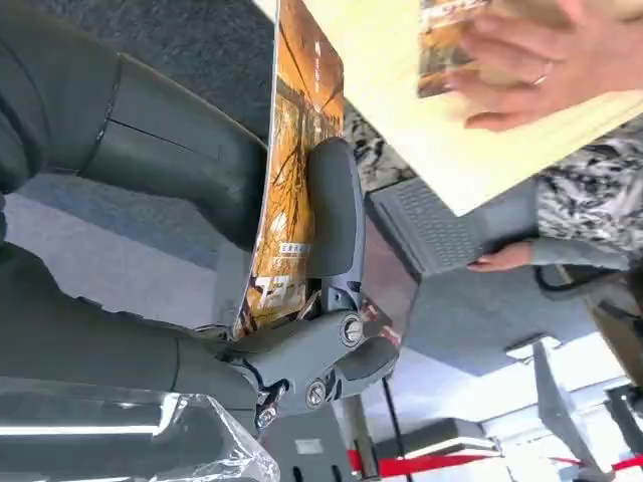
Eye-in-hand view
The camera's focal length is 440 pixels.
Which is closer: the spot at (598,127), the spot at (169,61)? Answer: the spot at (598,127)
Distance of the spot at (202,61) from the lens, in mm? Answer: around 1001 mm
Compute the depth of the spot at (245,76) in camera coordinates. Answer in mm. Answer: around 1051 mm
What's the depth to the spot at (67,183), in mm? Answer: around 1192 mm
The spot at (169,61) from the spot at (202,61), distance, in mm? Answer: around 75 mm
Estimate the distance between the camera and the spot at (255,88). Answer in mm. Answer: around 1082 mm
